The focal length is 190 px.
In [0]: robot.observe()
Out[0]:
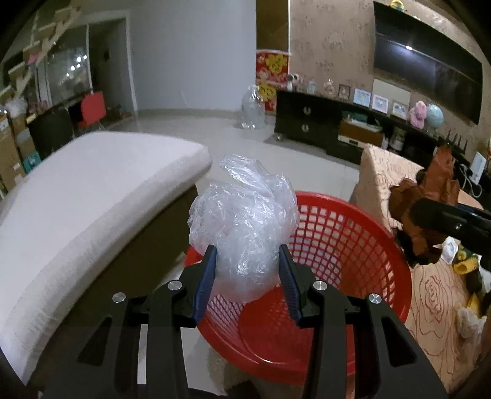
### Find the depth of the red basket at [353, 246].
The red basket at [353, 246] has a depth from the camera of 8.1 inches.

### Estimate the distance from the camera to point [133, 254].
The range from the camera to point [133, 254] is 13.6 inches.

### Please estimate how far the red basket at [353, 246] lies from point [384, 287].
The estimated distance from point [384, 287] to the red basket at [353, 246] is 2.8 inches.

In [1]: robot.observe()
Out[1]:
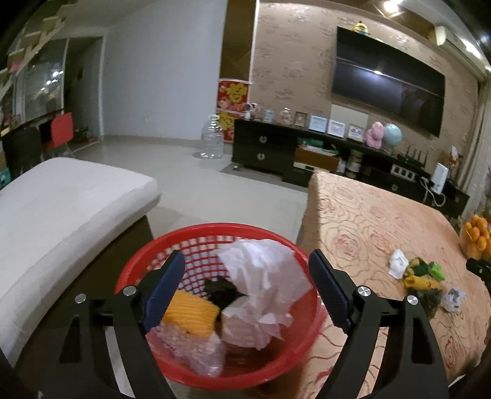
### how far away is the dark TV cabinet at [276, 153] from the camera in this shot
The distance between the lens and the dark TV cabinet at [276, 153] is 56.1 inches.

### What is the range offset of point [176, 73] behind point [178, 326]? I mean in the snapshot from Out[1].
The depth of point [176, 73] exceeds that of point [178, 326] by 61.4 inches.

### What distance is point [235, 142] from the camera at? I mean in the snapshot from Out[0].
Point [235, 142] lies at roughly 58.3 inches from the camera.

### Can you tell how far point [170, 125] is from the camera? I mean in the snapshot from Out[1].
Point [170, 125] appears at a camera distance of 82.8 inches.

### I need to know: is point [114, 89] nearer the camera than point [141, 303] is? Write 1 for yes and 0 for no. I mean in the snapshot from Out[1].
0

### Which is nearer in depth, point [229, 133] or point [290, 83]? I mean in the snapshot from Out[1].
Measured from the camera, the closer of point [229, 133] and point [290, 83] is point [290, 83].

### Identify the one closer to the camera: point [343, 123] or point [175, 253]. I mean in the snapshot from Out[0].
Of point [343, 123] and point [175, 253], the shallower in depth is point [175, 253].

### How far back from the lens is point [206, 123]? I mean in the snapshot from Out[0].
In camera coordinates, point [206, 123] has a depth of 75.1 inches.

